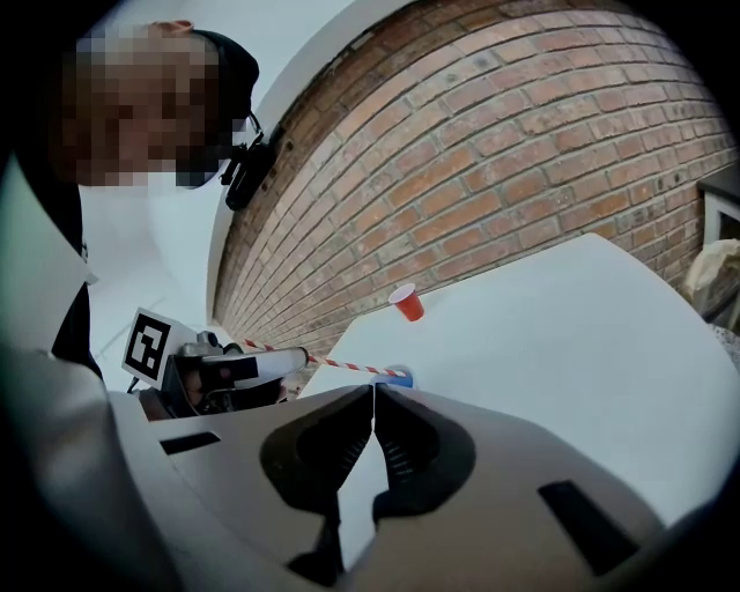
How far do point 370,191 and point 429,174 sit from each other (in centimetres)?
16.7

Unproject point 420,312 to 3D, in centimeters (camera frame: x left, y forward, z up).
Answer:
(-12.5, 44.2, -4.8)

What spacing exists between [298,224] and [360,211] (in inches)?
10.47

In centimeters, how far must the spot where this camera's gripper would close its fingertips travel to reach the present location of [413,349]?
29.6

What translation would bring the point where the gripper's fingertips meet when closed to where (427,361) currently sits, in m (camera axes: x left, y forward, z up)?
(-0.116, 0.218, -0.080)

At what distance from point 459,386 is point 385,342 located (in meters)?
0.25

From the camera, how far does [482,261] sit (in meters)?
0.43

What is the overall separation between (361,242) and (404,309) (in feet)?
0.86

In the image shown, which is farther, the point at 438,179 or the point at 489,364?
the point at 438,179

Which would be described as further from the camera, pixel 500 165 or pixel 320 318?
pixel 320 318

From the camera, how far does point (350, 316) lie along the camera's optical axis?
29.81 inches

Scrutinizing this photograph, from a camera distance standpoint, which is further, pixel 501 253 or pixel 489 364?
pixel 501 253

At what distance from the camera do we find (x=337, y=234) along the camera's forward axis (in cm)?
56.7

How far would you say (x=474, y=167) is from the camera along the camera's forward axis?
32.3 cm

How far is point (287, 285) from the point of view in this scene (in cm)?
82.2

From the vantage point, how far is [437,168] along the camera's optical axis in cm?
35.8

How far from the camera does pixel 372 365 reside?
412mm

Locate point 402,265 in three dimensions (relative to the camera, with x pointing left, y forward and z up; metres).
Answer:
(-0.096, 0.535, 0.090)

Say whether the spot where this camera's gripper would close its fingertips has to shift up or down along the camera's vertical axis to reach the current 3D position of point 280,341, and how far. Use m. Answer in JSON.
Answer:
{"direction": "down", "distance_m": 0.317}

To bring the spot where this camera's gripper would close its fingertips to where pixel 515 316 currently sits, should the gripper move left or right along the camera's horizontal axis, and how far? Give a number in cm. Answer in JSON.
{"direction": "right", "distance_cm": 26.9}

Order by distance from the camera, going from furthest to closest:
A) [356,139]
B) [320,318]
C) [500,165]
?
[320,318] → [356,139] → [500,165]

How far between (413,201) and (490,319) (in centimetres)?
34.2

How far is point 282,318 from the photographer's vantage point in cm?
102.3

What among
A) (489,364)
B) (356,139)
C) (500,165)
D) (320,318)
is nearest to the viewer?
(489,364)

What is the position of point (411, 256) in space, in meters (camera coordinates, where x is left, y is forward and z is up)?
(-0.117, 0.509, 0.115)

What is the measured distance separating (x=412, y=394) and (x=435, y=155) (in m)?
0.49

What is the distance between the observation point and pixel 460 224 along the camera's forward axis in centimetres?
40.8
